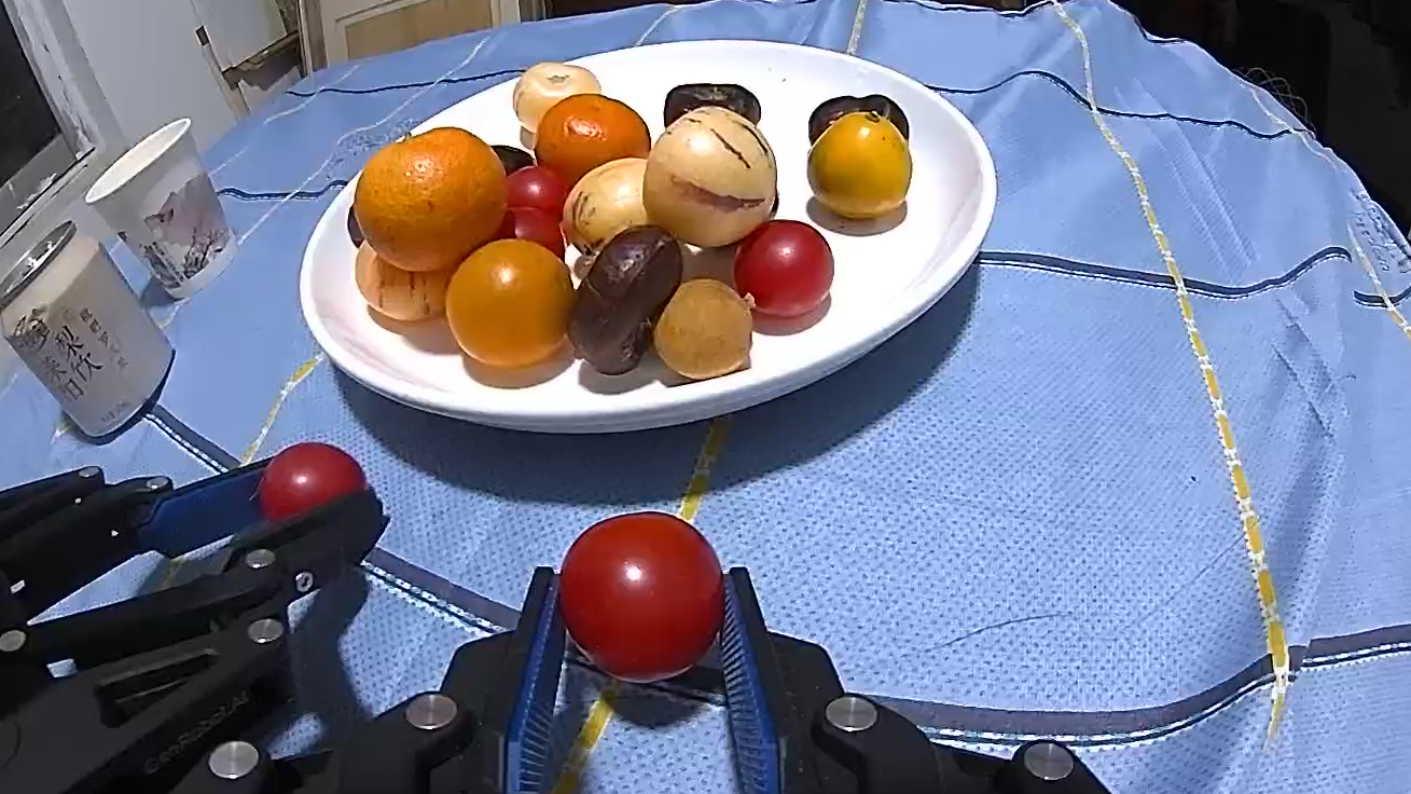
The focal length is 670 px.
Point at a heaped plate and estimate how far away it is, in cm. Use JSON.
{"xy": [899, 261], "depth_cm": 20.1}
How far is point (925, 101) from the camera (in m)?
0.227
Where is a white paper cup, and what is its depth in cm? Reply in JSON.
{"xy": [156, 193], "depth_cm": 25.6}
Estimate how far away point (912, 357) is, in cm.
18.7
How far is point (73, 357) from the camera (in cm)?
20.6
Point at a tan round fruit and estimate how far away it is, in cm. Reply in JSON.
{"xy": [714, 164], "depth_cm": 16.2}
